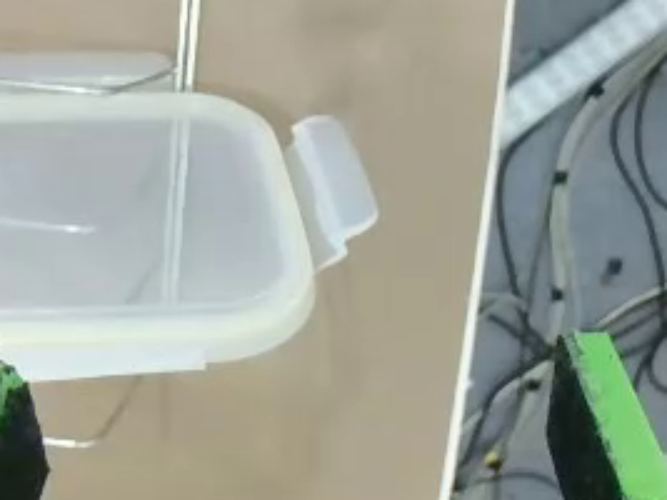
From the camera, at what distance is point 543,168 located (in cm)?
128.9

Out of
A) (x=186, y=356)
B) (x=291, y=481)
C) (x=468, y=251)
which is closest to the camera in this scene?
(x=186, y=356)

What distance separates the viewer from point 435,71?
0.340m

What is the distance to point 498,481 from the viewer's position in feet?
4.609

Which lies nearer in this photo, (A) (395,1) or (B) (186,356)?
(B) (186,356)

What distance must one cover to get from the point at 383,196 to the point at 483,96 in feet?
0.179

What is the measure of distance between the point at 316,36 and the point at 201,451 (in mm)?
180

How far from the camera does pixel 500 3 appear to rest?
1.093 ft

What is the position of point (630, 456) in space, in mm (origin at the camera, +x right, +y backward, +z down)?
(37, -108, 26)

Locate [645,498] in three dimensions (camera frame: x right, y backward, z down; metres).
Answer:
(0.037, -0.101, 0.030)

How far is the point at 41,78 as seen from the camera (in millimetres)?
326

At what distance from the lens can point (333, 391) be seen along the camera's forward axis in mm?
375

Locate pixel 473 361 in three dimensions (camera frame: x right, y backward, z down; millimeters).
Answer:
(212, -1368, 170)

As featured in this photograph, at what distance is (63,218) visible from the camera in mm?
255

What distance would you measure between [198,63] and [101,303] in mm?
138

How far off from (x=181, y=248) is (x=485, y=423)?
120.5 centimetres

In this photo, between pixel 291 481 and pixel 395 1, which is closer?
pixel 395 1

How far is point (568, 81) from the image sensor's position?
1.236 metres

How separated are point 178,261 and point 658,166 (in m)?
1.184

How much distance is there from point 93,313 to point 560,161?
1144 mm

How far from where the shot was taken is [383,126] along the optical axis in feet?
1.132

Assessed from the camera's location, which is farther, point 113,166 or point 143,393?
point 143,393

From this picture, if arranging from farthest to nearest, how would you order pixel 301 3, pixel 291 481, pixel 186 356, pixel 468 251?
pixel 291 481
pixel 468 251
pixel 301 3
pixel 186 356
